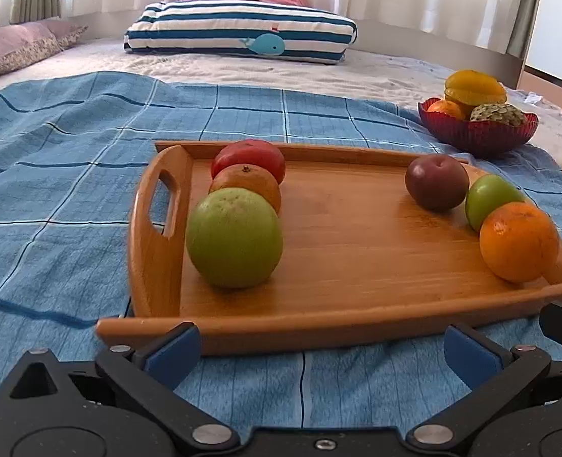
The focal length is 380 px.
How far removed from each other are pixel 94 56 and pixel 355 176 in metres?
1.07

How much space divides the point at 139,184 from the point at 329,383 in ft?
0.63

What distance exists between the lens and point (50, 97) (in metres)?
0.52

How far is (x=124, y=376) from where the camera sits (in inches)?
3.18

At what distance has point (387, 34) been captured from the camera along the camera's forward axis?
4.922 ft

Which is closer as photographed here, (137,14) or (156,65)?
(156,65)

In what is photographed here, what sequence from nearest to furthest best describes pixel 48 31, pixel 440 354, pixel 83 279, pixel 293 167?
1. pixel 440 354
2. pixel 83 279
3. pixel 293 167
4. pixel 48 31

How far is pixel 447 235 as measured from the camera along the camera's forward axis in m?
0.32

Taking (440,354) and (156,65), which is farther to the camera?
(156,65)

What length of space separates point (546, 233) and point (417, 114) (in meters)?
0.48

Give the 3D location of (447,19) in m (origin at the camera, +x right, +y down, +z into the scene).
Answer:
(0.745, -0.982, 1.438)

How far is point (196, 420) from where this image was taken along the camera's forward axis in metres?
0.07

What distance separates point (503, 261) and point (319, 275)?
0.14 m

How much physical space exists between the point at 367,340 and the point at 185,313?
4.24 inches

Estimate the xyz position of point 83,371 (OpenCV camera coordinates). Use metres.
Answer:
(-0.053, 0.036, 0.084)

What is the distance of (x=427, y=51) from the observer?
1535mm

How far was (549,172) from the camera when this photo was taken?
51.3 centimetres

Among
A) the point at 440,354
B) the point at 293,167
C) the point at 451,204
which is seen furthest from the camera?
the point at 293,167

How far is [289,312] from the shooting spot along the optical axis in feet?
0.74

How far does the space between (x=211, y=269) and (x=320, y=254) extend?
89 mm

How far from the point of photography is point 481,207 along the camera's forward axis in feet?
0.98

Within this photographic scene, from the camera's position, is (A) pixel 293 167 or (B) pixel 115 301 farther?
(A) pixel 293 167

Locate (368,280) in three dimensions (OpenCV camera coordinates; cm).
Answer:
(6.1, 3.6, 25.6)
